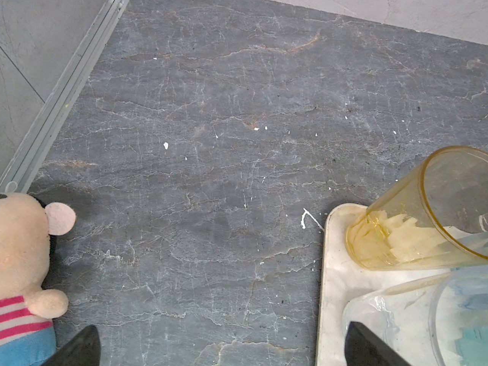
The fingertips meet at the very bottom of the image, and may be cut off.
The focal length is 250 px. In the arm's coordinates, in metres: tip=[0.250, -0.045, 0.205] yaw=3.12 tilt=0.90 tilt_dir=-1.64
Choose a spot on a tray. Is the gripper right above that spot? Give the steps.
Tray: at (331, 288)
Where the gripper would land: (213, 330)
Error right in the image ≈ 0.132 m
Error up in the image ≈ 0.040 m
Image right, in the arm's axes = (cos(yaw), sin(yaw)) = (cos(3.12), sin(3.12)) = (-1.000, 0.022)
Image up, in the arm's axes = (-sin(yaw), cos(yaw)) = (-0.022, -1.000)
Move = error right · image right + error up · image up = 0.132 · (-1.000, 0.022) + 0.040 · (-0.022, -1.000) = (-0.133, -0.037) m
Goal = tip + move = (0.250, -0.045) + (-0.133, -0.037) = (0.117, -0.082) m
Length of the move = √((-0.133)² + (-0.037)²) = 0.138 m
Lined up (within 0.02 m)? 0.138 ≥ 0.02, so no
